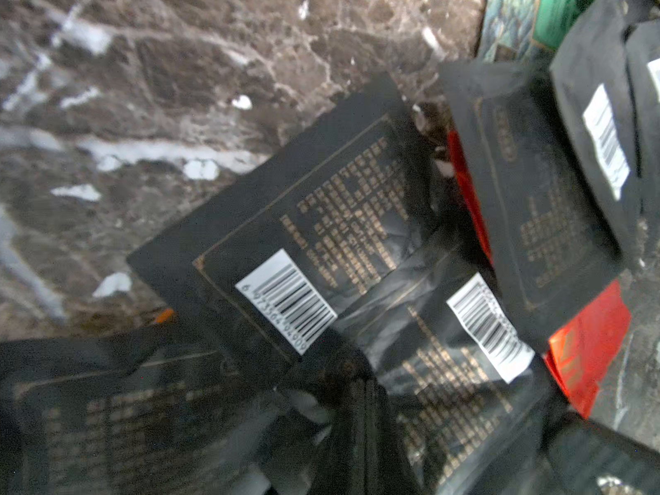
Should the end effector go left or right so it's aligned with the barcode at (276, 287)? left
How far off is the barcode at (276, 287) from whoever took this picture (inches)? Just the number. 3.1
